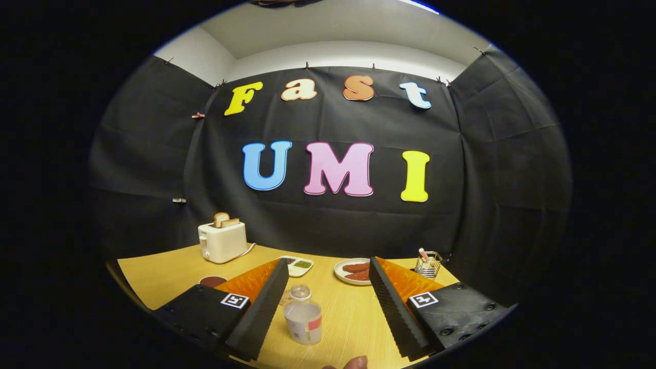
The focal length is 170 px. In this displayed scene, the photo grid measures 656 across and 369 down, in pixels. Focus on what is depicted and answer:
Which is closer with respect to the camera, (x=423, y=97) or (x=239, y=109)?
(x=423, y=97)

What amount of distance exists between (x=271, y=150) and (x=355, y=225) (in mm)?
630

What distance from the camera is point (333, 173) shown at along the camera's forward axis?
0.796 meters

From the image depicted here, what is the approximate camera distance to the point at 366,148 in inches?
30.87

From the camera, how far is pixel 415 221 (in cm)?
74.1

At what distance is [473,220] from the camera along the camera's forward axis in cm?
62.2

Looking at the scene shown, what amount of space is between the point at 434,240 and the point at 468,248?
0.705ft

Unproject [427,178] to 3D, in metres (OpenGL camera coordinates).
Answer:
(0.473, 0.071, -0.742)

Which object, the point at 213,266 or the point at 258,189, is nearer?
the point at 213,266

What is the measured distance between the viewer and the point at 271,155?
0.846 m

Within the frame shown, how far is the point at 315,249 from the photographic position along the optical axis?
2.612 ft

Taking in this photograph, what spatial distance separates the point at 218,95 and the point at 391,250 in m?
1.817

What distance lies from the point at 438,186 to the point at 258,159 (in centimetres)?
97.7

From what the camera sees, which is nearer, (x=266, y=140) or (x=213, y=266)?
(x=213, y=266)

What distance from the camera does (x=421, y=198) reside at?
2.436 feet

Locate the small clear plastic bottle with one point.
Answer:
(303, 316)

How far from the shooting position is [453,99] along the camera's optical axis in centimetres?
72.1

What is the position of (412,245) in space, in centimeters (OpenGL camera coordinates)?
(40.4, -31.6, -73.9)
